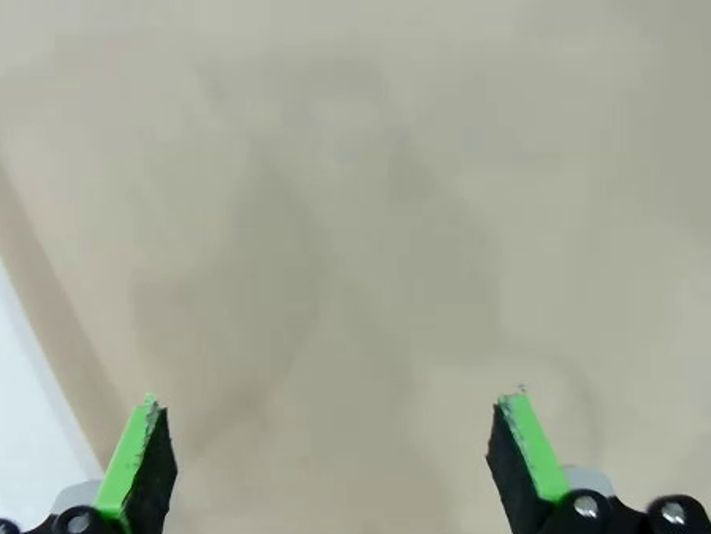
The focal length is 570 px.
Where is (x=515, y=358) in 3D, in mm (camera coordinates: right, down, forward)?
(69, 39, 238)

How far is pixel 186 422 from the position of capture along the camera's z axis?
0.247 m

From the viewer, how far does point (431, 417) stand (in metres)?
0.238

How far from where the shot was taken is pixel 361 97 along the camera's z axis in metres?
0.256

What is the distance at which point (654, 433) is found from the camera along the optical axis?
0.749 ft

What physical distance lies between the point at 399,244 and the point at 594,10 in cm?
15.6

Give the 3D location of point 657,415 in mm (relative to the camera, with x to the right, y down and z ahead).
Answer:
(137, 67, 229)

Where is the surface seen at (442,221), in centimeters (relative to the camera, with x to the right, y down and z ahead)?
(3.8, -2.0, 24.6)

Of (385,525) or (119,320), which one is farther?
(119,320)

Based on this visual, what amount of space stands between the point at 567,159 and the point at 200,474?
0.220 m

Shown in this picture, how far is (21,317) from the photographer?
25.4 centimetres

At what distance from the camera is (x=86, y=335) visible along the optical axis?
256 mm

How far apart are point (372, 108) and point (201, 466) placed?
181 mm

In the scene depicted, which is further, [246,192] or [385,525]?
[246,192]

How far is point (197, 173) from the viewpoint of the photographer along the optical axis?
25.9 cm

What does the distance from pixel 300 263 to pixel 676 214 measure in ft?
0.576

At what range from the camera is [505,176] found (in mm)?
246

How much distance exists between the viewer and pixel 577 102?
0.809 feet

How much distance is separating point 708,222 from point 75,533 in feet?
0.892

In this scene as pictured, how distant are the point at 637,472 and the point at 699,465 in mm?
34
